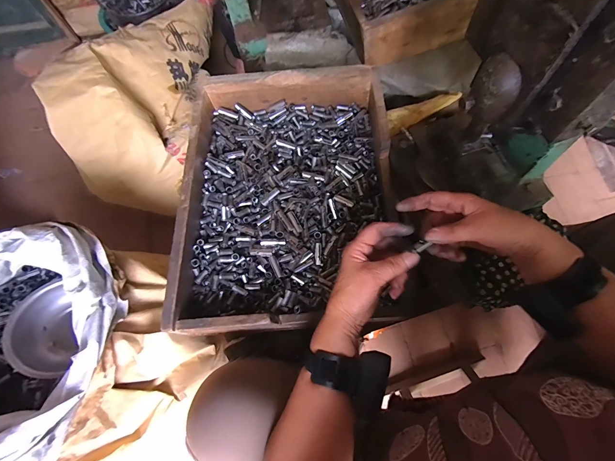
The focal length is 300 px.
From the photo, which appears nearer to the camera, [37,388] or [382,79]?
[37,388]

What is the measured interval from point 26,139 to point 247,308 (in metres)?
1.264

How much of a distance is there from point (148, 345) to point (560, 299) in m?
0.560

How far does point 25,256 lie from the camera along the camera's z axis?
1.623 ft

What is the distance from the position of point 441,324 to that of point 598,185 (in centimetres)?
72.4

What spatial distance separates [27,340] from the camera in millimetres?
499

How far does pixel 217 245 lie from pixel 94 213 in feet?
2.426

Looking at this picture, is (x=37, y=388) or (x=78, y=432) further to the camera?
(x=37, y=388)

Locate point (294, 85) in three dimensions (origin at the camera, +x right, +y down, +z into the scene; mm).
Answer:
(-24, -268, 566)

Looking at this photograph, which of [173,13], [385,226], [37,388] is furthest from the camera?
[173,13]

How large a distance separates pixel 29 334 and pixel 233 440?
0.406 m

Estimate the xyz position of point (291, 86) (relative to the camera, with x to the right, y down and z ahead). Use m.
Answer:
(-0.029, -0.267, 0.567)

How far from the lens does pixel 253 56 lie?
717 millimetres

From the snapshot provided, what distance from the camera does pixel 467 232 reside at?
0.351 metres

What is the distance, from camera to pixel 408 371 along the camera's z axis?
2.485 feet

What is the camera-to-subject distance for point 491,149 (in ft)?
1.716

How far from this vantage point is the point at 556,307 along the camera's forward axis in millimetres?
332

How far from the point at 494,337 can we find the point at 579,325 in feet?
1.783

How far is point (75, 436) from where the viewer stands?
1.402ft

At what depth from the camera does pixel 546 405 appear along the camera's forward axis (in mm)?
269

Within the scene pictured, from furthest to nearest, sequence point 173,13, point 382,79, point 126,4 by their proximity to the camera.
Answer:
1. point 126,4
2. point 173,13
3. point 382,79

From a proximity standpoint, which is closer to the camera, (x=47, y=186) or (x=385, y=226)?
(x=385, y=226)

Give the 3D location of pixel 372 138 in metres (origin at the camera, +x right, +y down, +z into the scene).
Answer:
(0.126, -0.179, 0.584)
